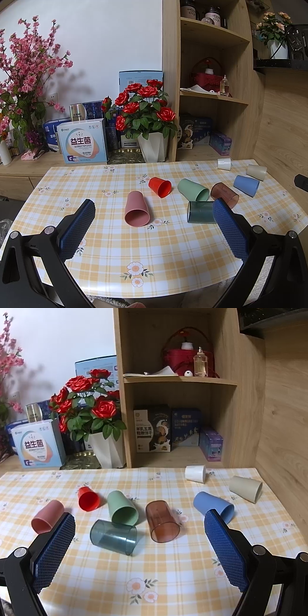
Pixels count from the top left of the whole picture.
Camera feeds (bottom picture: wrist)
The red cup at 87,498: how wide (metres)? 0.066 m
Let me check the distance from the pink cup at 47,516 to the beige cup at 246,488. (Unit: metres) 0.584 m
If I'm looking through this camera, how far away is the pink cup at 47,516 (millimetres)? 422 mm
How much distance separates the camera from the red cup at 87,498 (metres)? 0.537 m
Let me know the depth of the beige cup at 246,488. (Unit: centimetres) 49.7 cm
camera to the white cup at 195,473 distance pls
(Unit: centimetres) 60.7 cm
